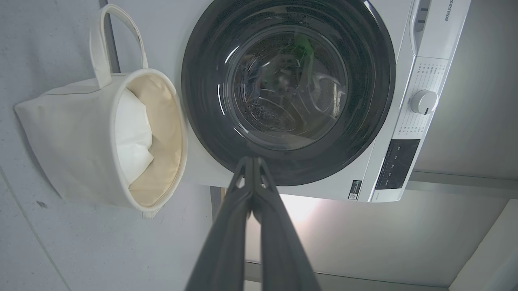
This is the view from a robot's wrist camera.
Does the white dial measure wider than 3.5 centimeters across?
[A] No
[B] Yes
B
Give the depth of the white dial relative to the camera.
[A] 44 centimeters
[B] 80 centimeters
A
How far does the white dial at (425, 99) sit from the washing machine at (308, 78)?
[A] 42 centimeters
[B] 27 centimeters
B
